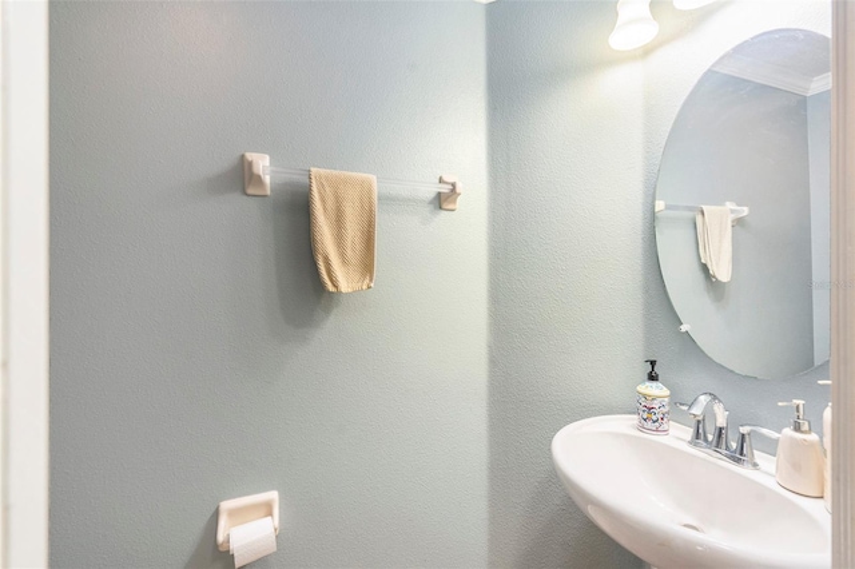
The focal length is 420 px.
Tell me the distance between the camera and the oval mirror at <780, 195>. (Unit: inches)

The depth of the oval mirror at <780, 195> is 36.6 inches.

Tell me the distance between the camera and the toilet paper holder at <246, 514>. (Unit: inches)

The depth of the toilet paper holder at <246, 514> is 40.1 inches.

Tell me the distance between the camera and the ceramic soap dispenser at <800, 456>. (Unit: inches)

The depth of the ceramic soap dispenser at <800, 456> is 31.6 inches.

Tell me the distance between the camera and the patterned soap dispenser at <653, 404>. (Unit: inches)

The depth of the patterned soap dispenser at <653, 404> is 41.7 inches.

